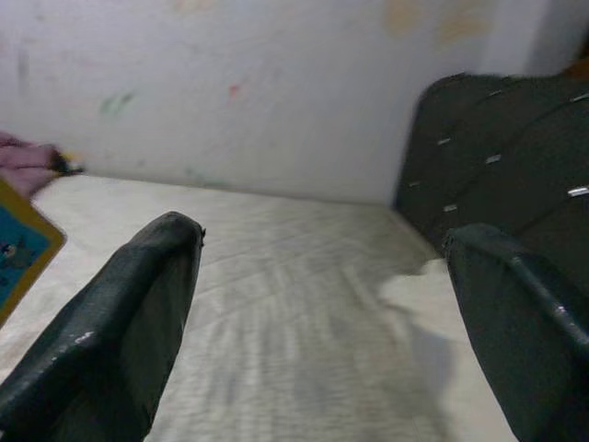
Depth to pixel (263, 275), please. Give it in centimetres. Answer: about 95.4 centimetres
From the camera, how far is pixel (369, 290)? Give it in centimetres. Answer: about 96.8 centimetres
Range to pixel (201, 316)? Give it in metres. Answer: about 0.771 metres
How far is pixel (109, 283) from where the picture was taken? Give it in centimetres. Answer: about 6.4 centimetres
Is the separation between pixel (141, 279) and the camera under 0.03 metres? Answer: no
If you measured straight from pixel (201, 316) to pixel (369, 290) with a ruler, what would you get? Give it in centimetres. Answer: about 43.3 centimetres
